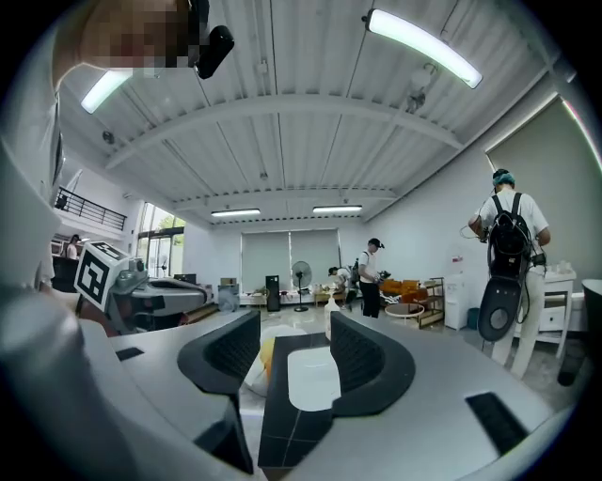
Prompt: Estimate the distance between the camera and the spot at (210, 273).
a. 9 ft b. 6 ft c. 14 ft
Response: c. 14 ft

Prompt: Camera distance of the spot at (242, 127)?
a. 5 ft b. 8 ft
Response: a. 5 ft

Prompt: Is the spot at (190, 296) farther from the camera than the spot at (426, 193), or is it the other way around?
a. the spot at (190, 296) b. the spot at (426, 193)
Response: b. the spot at (426, 193)

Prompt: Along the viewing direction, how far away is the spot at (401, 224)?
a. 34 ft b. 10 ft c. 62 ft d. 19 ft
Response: b. 10 ft

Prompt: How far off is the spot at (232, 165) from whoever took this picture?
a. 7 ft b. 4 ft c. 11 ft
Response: a. 7 ft

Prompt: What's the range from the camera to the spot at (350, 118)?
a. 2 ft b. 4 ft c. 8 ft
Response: b. 4 ft

